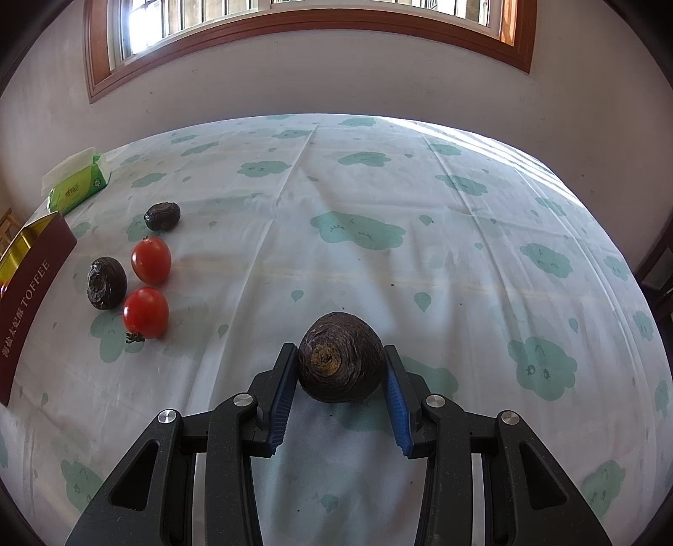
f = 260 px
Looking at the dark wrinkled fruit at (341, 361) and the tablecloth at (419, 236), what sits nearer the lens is the dark wrinkled fruit.
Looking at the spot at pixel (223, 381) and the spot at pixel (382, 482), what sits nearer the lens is the spot at pixel (382, 482).
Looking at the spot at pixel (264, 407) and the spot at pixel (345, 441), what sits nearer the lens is the spot at pixel (264, 407).
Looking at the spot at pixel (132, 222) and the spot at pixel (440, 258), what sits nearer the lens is the spot at pixel (440, 258).
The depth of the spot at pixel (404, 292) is 157 mm.
